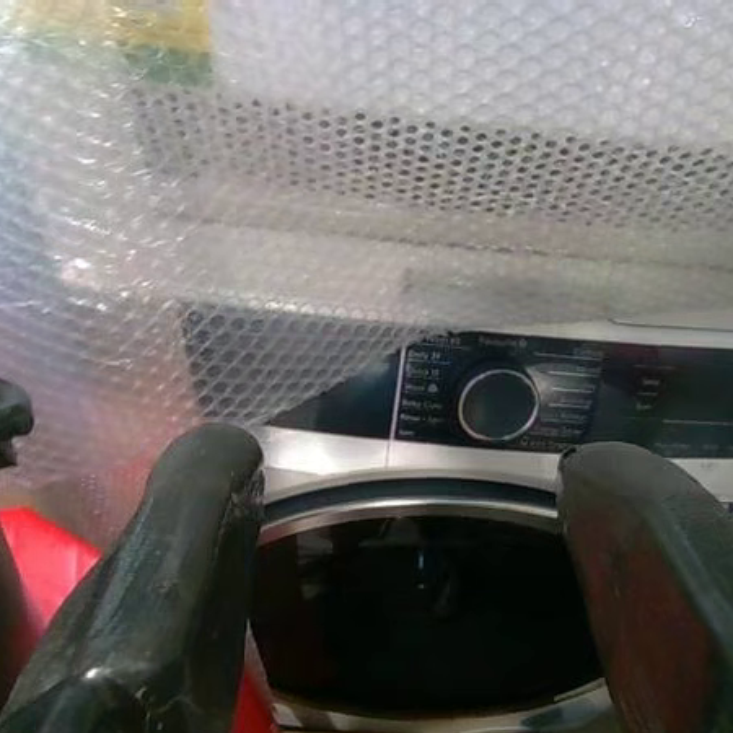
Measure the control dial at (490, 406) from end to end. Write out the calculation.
True size ~ 4.9 cm
Endpoints: (458, 406), (538, 406)
Size in pixels = 538 - 458 = 80 px
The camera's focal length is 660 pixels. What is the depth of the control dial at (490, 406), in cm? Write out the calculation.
Depth = focal length * true size / size in pixels = 660 * 4.9 / 80 = 40.4 cm
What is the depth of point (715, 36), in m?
0.234
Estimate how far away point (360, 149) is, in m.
0.280
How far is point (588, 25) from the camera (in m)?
0.233
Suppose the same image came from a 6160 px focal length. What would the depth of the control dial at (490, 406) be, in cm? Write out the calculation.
Depth = focal length * true size / size in pixels = 6160 * 4.9 / 80 = 377.3 cm
